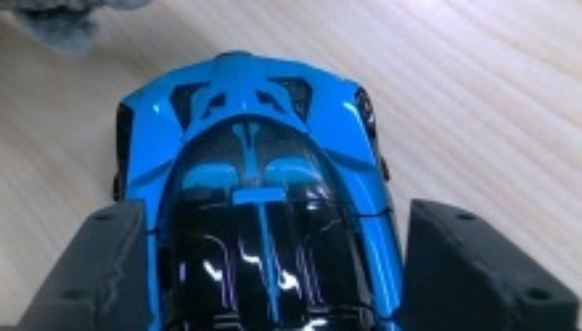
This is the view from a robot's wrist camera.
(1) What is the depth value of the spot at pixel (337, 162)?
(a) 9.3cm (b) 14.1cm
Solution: (b)
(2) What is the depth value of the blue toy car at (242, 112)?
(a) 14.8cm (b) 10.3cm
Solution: (a)
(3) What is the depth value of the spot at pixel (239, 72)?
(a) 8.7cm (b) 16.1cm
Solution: (b)
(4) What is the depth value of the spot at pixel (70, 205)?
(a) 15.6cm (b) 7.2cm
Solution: (a)
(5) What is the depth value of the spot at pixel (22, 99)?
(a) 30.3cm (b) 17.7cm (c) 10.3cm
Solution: (b)
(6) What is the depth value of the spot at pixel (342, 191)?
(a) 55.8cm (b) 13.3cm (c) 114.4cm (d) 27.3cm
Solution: (b)
